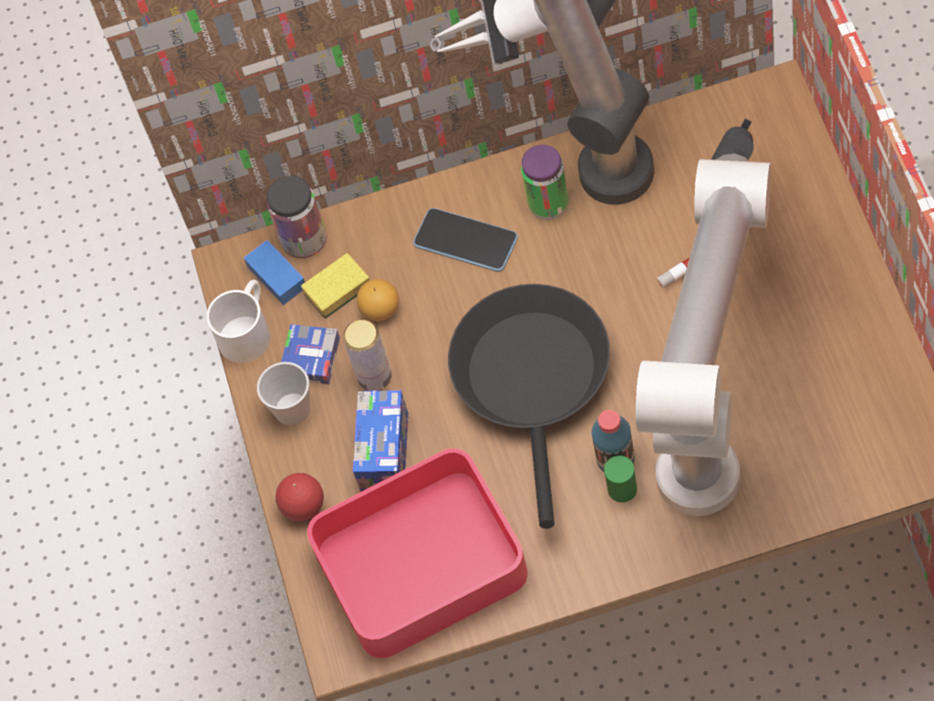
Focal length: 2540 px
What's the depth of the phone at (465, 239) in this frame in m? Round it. 3.9 m.
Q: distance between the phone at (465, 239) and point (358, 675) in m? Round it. 0.7 m.
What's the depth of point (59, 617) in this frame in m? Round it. 4.5 m.
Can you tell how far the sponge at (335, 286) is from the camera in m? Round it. 3.9 m.
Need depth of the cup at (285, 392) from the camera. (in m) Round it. 3.8 m.
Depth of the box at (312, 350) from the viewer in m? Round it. 3.8 m.
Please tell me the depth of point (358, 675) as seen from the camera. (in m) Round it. 3.6 m.
